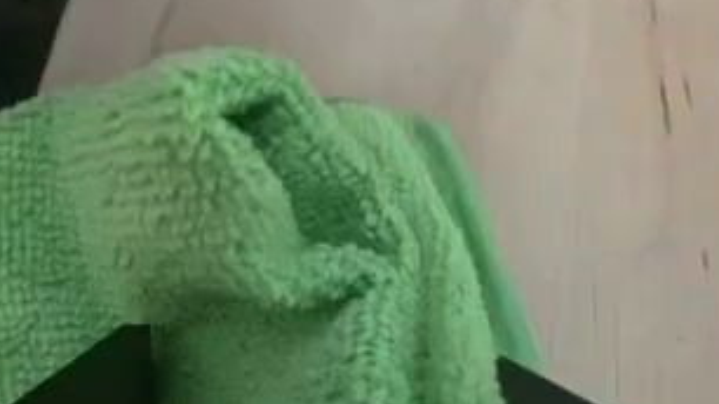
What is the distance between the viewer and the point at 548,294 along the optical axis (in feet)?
0.477

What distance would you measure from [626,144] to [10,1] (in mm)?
119

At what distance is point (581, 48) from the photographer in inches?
6.74

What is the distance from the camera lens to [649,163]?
6.26 inches

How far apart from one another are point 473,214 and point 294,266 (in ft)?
0.217

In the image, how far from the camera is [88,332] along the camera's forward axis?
0.097 m

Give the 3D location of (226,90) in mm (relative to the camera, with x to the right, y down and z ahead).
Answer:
(-16, -13, 91)

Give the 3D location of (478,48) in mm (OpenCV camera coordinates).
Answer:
(24, -33, 171)

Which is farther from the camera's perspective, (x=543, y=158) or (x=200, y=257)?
(x=543, y=158)

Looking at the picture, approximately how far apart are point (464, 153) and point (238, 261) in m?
0.081

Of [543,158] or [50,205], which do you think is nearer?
[50,205]

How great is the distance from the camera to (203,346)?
0.091 metres

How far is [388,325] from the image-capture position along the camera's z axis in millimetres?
87

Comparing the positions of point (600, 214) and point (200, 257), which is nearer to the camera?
point (200, 257)

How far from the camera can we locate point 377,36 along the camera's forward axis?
0.564ft

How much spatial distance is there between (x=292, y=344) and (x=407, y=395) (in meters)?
0.014

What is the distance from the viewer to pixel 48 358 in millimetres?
97

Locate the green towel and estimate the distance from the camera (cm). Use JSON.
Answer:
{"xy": [273, 337], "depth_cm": 8.8}
